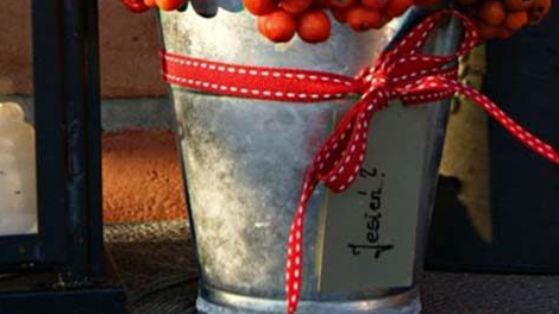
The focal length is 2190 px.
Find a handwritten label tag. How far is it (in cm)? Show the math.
Position in the image: (378, 208)
Edge pixels: (338, 294), (416, 108)
Size in pixels = √((416 - 338)² + (294 - 108)²) = 202 px
Physical size ≈ 7.0 cm
Depth = focal length × physical size / size in pixels = 2190 × 7.0 / 202 = 75.9 cm
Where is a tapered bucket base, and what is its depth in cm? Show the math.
Position in the image: (311, 313)
Edge pixels: (199, 311), (418, 313)
Size in pixels = √((418 - 199)² + (313 - 311)²) = 219 px
Physical size ≈ 7.7 cm
Depth = focal length × physical size / size in pixels = 2190 × 7.7 / 219 = 77.0 cm
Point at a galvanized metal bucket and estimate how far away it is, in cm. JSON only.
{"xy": [274, 170], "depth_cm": 76.7}
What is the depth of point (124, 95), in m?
0.959
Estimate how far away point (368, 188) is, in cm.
76.2
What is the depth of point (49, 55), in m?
0.770
